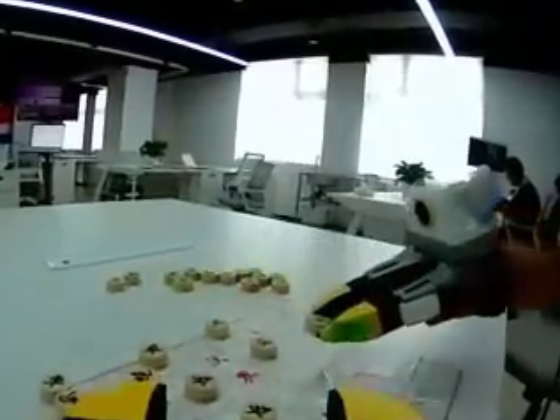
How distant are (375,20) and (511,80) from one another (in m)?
1.89

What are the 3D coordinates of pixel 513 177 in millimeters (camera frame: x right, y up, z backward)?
(1994, 281, -2719)

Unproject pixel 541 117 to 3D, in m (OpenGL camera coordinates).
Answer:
(3.244, 1.128, -3.653)

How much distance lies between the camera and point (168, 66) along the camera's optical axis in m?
6.21

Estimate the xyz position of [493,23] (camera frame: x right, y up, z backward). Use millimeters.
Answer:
(2343, 1962, -3147)

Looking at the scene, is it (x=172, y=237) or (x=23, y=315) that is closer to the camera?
(x=23, y=315)

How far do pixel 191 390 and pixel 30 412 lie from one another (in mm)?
124

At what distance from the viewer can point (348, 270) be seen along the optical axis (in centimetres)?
66.6

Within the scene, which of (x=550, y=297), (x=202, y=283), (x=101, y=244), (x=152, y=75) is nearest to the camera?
(x=550, y=297)

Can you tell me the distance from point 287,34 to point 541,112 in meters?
3.40

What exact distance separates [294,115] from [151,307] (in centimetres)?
532.8

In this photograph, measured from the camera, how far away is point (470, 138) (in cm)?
389.2

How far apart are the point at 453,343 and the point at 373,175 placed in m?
4.62

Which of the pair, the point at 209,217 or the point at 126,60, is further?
the point at 126,60

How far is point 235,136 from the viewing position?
601.6cm

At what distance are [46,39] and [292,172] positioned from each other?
4.21 m

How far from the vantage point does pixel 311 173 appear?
515.0 cm

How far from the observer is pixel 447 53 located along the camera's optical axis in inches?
155.91

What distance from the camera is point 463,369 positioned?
326 mm

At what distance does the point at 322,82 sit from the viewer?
17.270 ft

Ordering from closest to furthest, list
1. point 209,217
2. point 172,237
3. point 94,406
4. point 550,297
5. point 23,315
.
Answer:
point 94,406 < point 550,297 < point 23,315 < point 172,237 < point 209,217

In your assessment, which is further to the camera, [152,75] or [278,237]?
[152,75]

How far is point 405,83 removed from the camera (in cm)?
463.0
